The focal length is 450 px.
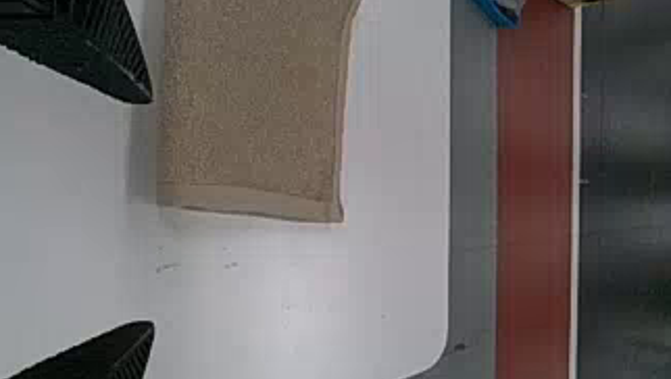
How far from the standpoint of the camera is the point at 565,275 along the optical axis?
2.610 meters

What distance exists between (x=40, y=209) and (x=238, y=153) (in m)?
0.125

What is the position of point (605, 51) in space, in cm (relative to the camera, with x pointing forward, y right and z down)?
(303.3, 178.0, -91.3)

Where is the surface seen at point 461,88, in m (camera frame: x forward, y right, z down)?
(1.930, 0.529, -0.424)

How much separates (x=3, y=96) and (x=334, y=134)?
0.746 feet

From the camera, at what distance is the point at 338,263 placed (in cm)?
40.3

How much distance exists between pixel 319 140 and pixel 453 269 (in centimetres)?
161.5

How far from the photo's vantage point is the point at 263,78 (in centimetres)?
33.7

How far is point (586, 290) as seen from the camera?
281.2 centimetres

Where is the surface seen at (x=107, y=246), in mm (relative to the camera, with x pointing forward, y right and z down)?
(278, -143, 36)

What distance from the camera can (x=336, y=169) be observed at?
385 millimetres

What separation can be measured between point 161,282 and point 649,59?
440.1 cm

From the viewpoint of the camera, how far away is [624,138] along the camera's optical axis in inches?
128.95

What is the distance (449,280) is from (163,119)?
5.596 ft

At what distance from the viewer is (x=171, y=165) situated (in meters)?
0.293

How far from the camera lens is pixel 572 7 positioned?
265.8cm

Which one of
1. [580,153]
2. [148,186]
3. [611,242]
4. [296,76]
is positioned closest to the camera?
[148,186]

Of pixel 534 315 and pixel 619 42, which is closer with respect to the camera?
pixel 534 315

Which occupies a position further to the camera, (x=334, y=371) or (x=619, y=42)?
(x=619, y=42)

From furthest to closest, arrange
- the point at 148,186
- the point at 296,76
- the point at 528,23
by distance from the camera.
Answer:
the point at 528,23
the point at 296,76
the point at 148,186

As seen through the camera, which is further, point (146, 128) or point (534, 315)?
point (534, 315)

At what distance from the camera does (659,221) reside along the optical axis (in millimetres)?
3850

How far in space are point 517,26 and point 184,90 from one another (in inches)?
91.16
